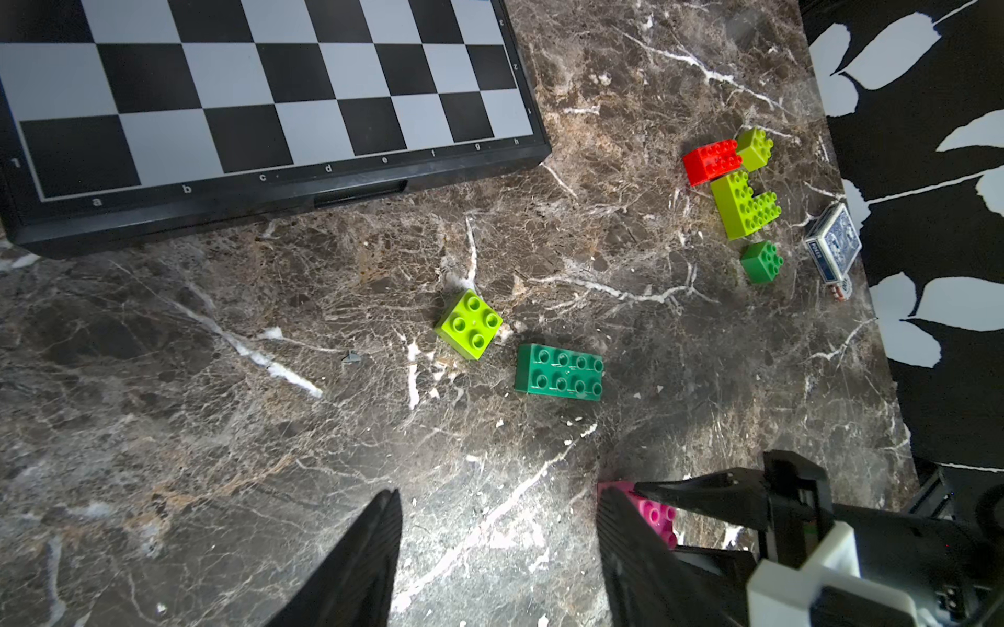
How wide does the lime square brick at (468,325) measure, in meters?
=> 0.035 m
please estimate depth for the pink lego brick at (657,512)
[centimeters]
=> 24.1 cm
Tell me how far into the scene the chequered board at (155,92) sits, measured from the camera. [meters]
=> 0.164 m
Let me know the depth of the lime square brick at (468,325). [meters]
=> 0.226 m
